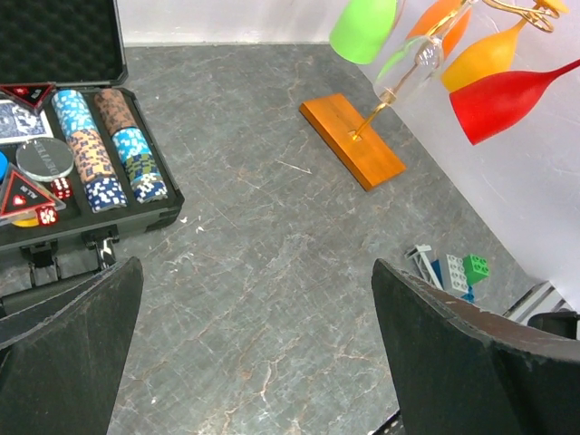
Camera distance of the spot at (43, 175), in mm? 407 mm
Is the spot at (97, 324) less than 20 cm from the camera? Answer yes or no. Yes
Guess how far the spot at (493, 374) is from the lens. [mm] 74 mm
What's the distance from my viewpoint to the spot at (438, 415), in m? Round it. 0.10 m
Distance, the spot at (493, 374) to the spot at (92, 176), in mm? 444 mm
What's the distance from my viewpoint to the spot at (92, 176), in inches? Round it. 17 in
